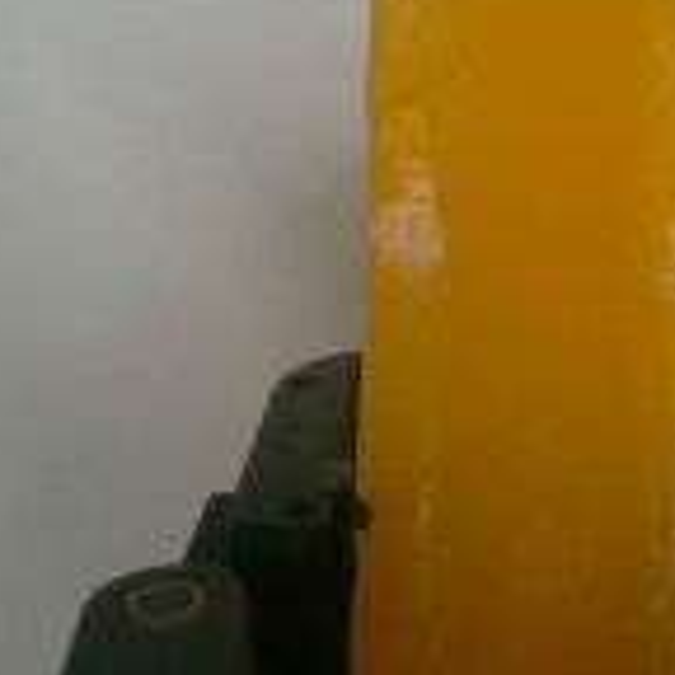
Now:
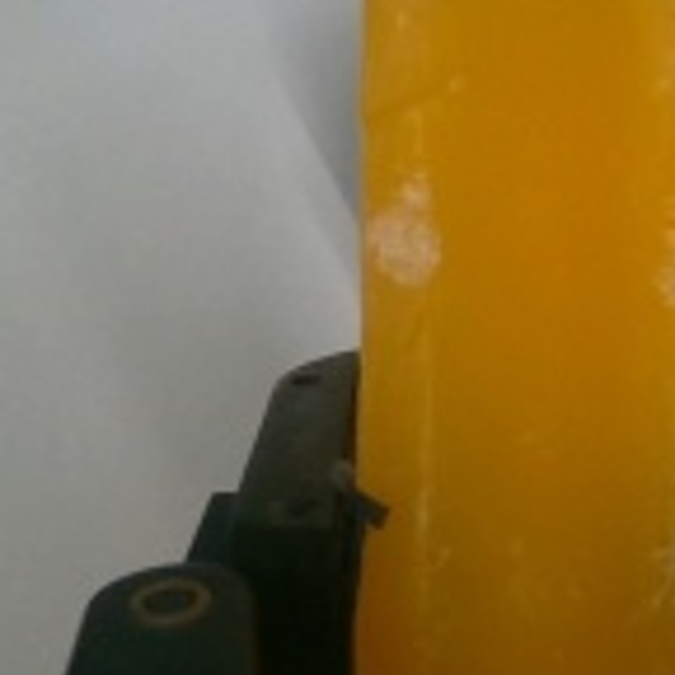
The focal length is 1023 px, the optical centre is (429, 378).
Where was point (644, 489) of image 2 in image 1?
moved
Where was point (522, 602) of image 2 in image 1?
moved
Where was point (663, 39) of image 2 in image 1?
moved
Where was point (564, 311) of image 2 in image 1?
moved
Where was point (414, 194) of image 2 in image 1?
moved
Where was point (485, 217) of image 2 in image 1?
moved
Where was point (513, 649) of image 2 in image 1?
moved
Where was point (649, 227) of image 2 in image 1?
moved
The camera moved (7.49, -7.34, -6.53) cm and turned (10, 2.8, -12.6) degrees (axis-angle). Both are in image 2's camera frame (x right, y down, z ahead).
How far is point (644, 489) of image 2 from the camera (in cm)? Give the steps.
Same point in image 1: it moved, so can't triangulate
Depth ≈ 8.0 cm
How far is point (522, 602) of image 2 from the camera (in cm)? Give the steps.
Same point in image 1: it moved, so can't triangulate
Depth ≈ 8.0 cm
